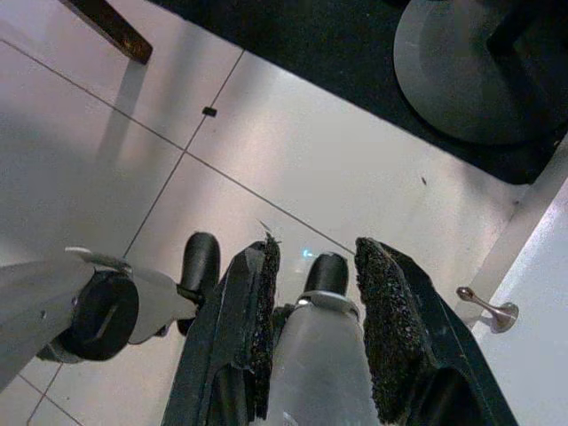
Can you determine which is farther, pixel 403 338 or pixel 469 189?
pixel 469 189

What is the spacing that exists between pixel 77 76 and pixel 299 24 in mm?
508

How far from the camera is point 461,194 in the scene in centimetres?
62.9

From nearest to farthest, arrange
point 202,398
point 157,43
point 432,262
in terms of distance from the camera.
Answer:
point 202,398 < point 432,262 < point 157,43

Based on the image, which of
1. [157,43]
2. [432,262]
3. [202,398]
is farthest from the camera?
[157,43]

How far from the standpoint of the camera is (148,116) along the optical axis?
29.60 inches

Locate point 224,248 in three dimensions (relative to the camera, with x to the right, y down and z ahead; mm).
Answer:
(-112, 81, 683)

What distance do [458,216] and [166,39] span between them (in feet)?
2.29

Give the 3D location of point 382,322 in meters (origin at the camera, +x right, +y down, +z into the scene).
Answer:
(0.024, 0.028, 0.085)

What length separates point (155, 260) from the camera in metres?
0.70

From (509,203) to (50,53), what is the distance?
1022mm

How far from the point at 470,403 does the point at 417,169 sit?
0.63 metres

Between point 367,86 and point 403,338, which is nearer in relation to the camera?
point 403,338

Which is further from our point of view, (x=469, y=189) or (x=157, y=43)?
(x=157, y=43)

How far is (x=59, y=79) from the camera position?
816mm

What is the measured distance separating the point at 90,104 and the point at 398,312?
873 mm

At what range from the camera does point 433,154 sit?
64.8cm

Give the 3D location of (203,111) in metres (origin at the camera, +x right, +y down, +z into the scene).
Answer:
(-0.164, -0.193, 0.733)

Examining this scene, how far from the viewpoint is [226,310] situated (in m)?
0.08

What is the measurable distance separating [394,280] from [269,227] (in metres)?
0.59

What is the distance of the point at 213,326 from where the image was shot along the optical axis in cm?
7.4

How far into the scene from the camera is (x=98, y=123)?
0.77m

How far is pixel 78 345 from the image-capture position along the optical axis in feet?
0.98
